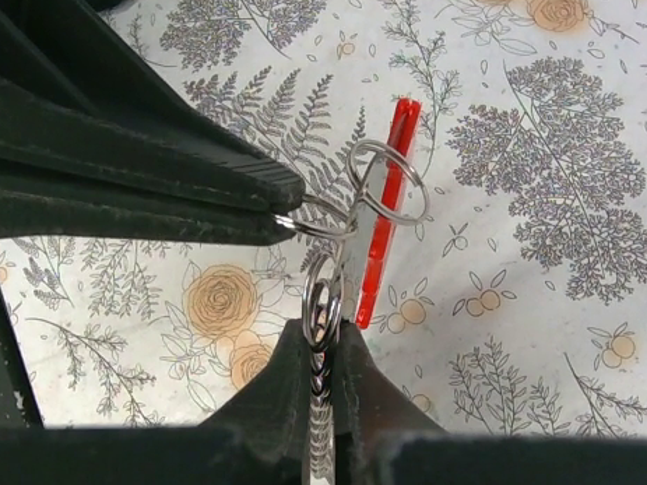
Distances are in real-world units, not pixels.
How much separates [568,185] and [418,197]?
0.237ft

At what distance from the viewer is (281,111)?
31.0 centimetres

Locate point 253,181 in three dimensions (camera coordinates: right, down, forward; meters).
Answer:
(-0.012, -0.010, 0.094)

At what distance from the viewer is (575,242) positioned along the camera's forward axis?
0.842 ft

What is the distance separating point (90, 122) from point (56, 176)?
11 mm

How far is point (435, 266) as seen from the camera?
0.873ft

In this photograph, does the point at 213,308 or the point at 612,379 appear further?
the point at 213,308

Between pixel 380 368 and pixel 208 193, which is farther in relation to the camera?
pixel 380 368

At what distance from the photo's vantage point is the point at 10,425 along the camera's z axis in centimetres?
28.3

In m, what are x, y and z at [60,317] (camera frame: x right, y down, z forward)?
(-0.144, 0.041, 0.298)

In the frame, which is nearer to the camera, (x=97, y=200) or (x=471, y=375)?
(x=97, y=200)

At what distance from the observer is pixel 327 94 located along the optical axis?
0.308 metres

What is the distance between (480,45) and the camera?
0.298 m

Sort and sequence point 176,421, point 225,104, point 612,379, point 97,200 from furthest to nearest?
point 225,104, point 176,421, point 612,379, point 97,200

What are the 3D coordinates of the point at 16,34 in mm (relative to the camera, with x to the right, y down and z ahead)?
(-56, -38, 101)

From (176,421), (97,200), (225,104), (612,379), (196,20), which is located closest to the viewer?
(97,200)

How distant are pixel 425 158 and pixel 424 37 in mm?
74

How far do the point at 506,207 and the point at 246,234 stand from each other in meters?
0.198

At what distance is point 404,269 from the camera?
269 mm

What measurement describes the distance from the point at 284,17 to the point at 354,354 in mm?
267

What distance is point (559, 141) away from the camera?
0.273 metres

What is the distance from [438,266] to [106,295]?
0.580 feet

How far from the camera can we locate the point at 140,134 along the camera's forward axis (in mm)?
89
